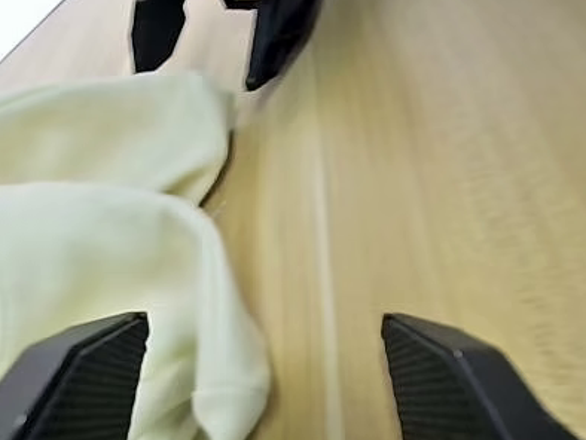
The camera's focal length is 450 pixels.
How far is the spot at 377,308 from where the picture was taken (mm)?
=> Around 134 mm
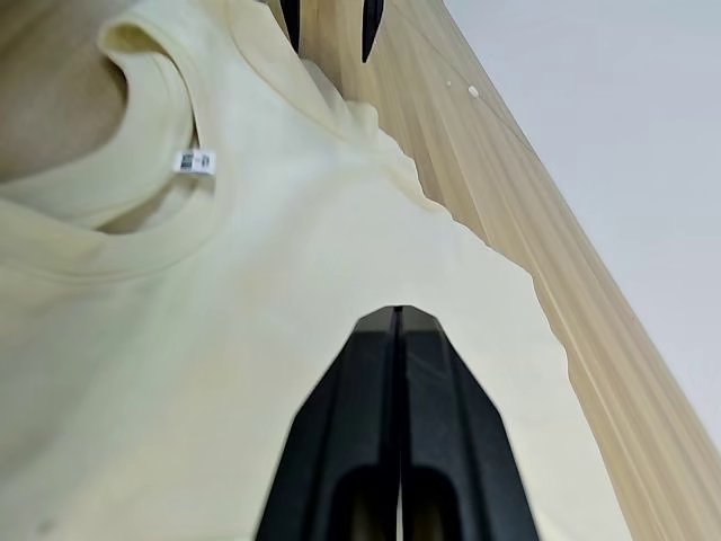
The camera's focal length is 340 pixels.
How far is the spot at 163,318 from where the picture was taken (mm)?
=> Around 156 mm
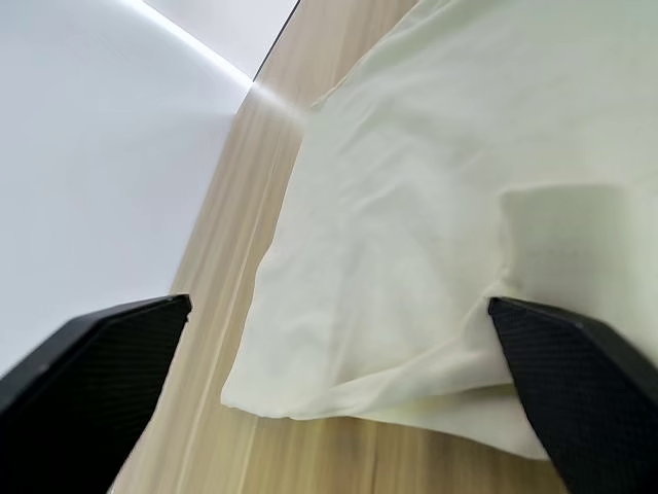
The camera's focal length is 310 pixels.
How far is the spot at 637,145 from where the picture was taken (mm)?
=> Around 88 mm
